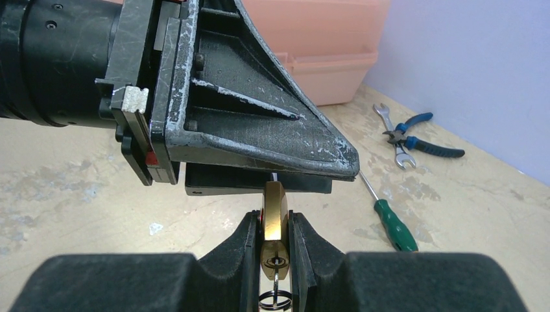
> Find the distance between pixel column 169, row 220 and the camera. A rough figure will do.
37 centimeters
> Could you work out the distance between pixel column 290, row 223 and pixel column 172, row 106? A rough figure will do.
6 centimeters
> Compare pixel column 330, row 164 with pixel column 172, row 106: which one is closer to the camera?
pixel column 172, row 106
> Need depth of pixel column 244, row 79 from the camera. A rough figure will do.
12 centimeters
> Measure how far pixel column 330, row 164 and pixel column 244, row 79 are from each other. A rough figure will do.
5 centimeters
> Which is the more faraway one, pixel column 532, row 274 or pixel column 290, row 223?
pixel column 532, row 274
